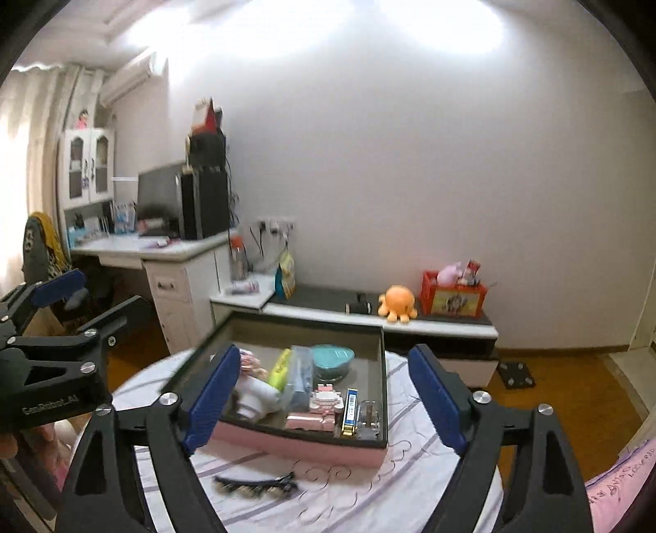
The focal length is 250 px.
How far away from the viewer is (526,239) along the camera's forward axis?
113.2 cm

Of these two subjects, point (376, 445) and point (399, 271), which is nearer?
point (376, 445)

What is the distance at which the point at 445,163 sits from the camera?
1.115 metres

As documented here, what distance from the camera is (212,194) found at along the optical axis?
3.947 feet

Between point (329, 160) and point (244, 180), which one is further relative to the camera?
point (244, 180)

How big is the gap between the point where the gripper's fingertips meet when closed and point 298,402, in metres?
0.198

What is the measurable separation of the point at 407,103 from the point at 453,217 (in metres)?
0.671

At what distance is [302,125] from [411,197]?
710 mm

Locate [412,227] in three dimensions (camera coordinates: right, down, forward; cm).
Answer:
(48.0, -28.7, 127.5)

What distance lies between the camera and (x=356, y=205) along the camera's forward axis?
1297mm

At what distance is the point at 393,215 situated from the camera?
4.183 ft

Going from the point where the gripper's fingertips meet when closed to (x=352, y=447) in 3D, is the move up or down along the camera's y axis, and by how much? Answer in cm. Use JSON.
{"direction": "down", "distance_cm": 13.0}

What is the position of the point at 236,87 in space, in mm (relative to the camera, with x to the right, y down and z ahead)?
(-533, -1195, 1162)

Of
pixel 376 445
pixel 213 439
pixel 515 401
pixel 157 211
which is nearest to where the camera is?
pixel 376 445

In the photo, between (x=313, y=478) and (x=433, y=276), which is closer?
(x=313, y=478)

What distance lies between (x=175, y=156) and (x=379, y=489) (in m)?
1.950

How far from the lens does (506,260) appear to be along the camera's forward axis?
1207mm

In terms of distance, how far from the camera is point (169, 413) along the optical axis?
2.57 inches

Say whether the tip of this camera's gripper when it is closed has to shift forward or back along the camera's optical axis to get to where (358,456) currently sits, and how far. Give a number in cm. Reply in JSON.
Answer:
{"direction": "forward", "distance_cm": 9.0}

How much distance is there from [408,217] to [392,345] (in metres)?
0.663

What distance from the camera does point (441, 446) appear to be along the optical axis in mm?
241

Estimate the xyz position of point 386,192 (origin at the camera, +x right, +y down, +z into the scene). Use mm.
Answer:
(330, -461, 1241)

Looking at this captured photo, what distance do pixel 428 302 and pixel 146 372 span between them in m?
1.188

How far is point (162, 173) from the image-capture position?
128.4 cm

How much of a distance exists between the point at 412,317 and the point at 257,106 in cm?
144.3

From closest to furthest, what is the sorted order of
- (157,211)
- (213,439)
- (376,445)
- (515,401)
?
1. (376,445)
2. (213,439)
3. (515,401)
4. (157,211)

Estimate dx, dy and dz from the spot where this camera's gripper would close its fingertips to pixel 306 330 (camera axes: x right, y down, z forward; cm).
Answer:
(-3.1, 5.1, 31.1)
